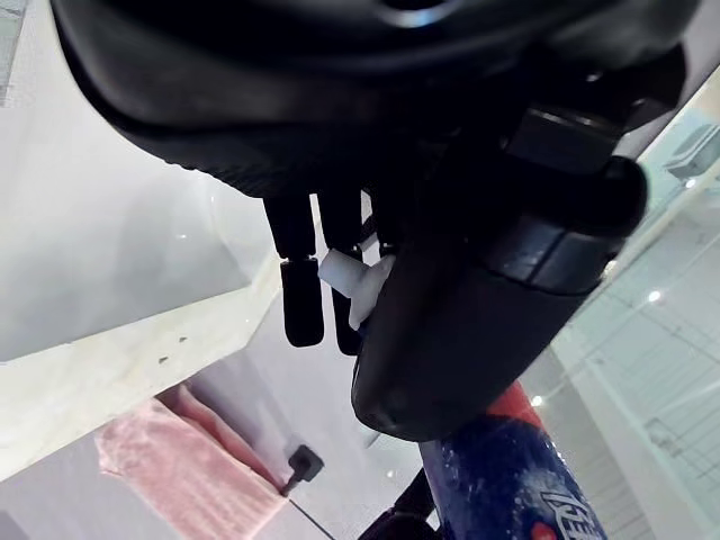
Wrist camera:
Input: Can you tell if the spot at <285, 498> is closer to the camera than the spot at <320, 26>? Return a boolean.
Output: false
Input: What's the camera depth reading for the spot at <385, 266> (millimeters)? A rough figure will do. Reply in plain English.
Output: Maybe 120 millimeters.
Input: Say how far the spot at <320, 26> is from the spot at <385, 266>. [millimeters] A rough figure will do. Reply in plain English.
Output: Somewhere around 83 millimeters.
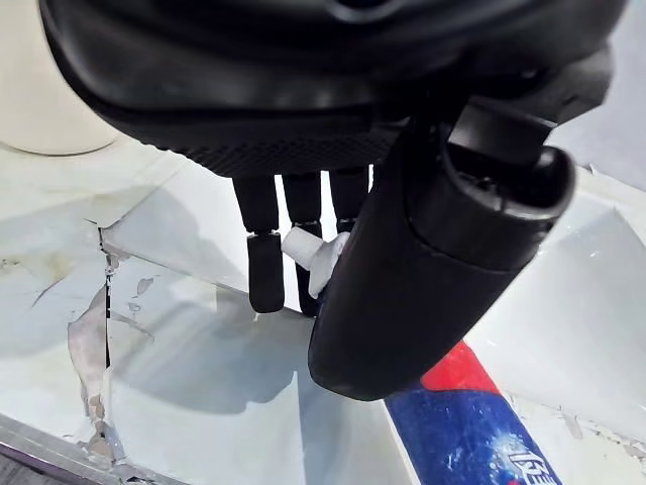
Input: Can you tell if the spot at <117, 247> is closer to the camera than the spot at <406, 398>? Return a boolean.
Output: false
Input: What's the camera depth reading for the spot at <27, 180> (millimeters)? A rough figure will do. Reply in plain English.
Output: Maybe 182 millimeters.
Input: Say how far the spot at <605, 172> is from the spot at <593, 174>. [millimeters] A rough figure will do. Reply in plain English.
Output: Somewhere around 17 millimeters.
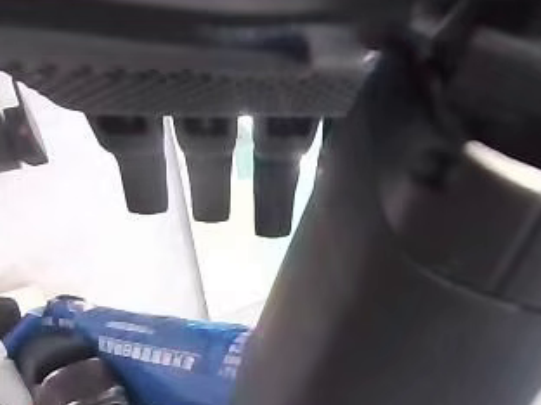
Input: Can you tell if the spot at <188, 78> is closer to the camera than the spot at <16, 385>? Return a boolean.
Output: true
Input: What's the camera depth reading for the spot at <245, 57> (millimeters)? A rough figure will do. Reply in plain English.
Output: Maybe 54 millimeters.
Input: Say how far the spot at <16, 385> is from the spot at <224, 243>. [millimeters] A rough figure will do. Reply in plain English.
Output: Somewhere around 520 millimeters.
